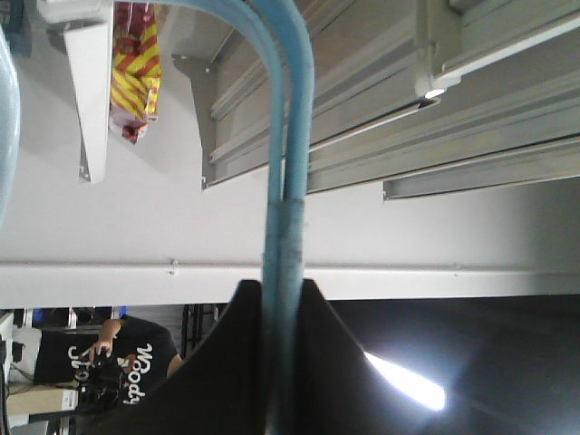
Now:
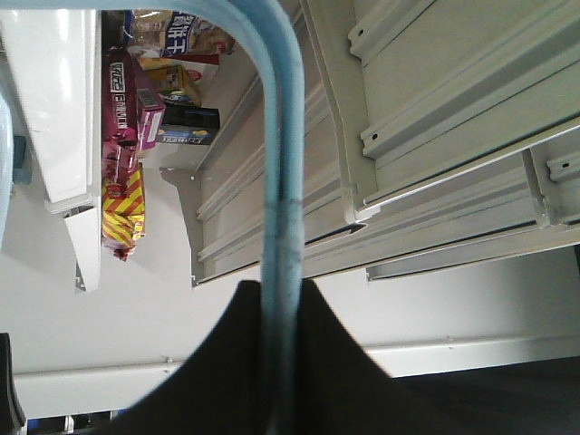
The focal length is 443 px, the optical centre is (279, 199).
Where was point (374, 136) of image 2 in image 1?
out of view
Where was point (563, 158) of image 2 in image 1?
out of view
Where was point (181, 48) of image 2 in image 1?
out of view
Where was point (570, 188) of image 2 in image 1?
out of view
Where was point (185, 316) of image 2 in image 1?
[192, 219]
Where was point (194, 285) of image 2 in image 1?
[204, 187]
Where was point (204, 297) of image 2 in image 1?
[213, 201]
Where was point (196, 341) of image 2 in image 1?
[203, 244]
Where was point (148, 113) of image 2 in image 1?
out of view
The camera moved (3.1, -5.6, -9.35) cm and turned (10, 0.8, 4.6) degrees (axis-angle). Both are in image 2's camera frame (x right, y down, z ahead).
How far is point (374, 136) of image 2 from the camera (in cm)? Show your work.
Same point in image 1: out of view, so can't triangulate
Depth ≈ 45.9 cm
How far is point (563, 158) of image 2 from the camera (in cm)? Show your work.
Same point in image 1: out of view, so can't triangulate
Depth ≈ 56.2 cm
